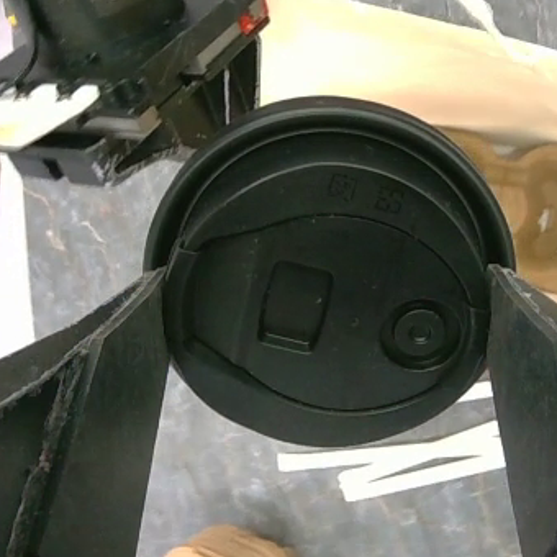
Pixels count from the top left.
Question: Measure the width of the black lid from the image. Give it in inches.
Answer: around 3.1 inches

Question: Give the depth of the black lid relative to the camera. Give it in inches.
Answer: around 5.5 inches

